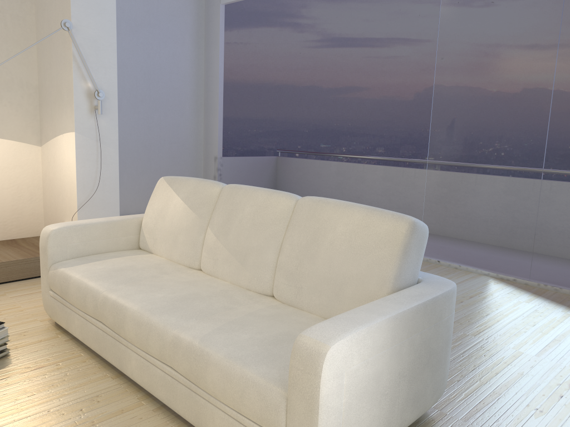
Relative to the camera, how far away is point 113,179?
13.1 ft

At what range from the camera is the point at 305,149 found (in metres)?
9.93

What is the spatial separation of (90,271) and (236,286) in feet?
2.63

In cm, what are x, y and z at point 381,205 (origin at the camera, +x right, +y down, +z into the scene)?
(122, -10, 624)

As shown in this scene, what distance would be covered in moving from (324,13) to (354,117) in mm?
2061

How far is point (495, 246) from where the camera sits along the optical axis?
4.18 meters

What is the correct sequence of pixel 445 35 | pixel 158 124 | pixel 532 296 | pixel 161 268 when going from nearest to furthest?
1. pixel 161 268
2. pixel 532 296
3. pixel 445 35
4. pixel 158 124

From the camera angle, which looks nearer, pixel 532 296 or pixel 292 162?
pixel 532 296

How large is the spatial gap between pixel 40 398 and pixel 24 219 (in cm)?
257

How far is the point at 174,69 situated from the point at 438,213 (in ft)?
12.7

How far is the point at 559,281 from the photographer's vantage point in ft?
12.6

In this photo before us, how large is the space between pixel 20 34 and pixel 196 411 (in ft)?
11.8

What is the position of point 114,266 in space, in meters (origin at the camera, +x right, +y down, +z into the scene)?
(-0.94, 0.29, 2.71)

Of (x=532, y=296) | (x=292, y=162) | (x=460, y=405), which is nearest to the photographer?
(x=460, y=405)

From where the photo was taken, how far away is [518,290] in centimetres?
384

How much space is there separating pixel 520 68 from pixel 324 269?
2.85m

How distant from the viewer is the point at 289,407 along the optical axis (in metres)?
1.49

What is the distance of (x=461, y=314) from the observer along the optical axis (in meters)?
3.27

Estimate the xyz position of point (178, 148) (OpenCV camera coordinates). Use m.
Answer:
(-1.43, -0.87, 6.60)

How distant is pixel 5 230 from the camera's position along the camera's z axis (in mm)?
4138

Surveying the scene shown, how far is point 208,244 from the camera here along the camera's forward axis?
2658mm

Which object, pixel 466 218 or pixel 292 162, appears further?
pixel 292 162
